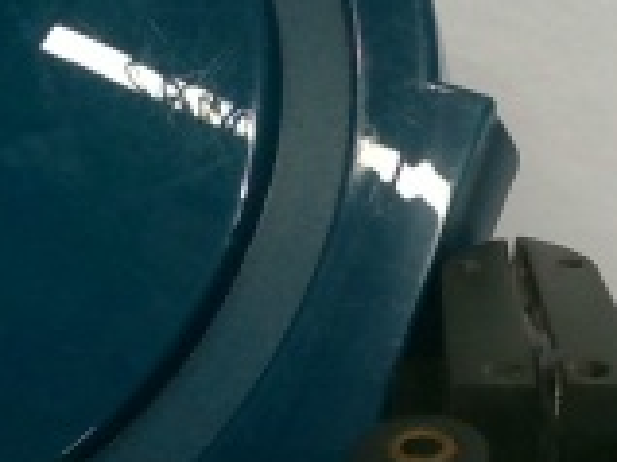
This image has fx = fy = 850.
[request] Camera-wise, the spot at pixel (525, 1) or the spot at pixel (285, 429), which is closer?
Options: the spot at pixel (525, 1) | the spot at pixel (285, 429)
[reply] the spot at pixel (285, 429)
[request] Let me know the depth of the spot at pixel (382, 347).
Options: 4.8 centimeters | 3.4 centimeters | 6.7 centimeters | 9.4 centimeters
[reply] 9.4 centimeters
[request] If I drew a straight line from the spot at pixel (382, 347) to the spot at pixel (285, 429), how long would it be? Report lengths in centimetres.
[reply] 1.4 centimeters.
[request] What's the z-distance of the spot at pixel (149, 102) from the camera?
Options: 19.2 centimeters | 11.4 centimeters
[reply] 11.4 centimeters
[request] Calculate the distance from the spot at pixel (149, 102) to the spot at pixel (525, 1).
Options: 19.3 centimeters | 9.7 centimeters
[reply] 9.7 centimeters
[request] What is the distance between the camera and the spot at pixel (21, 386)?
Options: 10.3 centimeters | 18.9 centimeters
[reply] 10.3 centimeters
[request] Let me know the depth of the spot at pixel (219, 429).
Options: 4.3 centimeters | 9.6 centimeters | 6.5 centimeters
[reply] 9.6 centimeters
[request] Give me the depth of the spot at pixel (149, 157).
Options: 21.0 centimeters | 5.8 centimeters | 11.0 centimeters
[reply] 11.0 centimeters
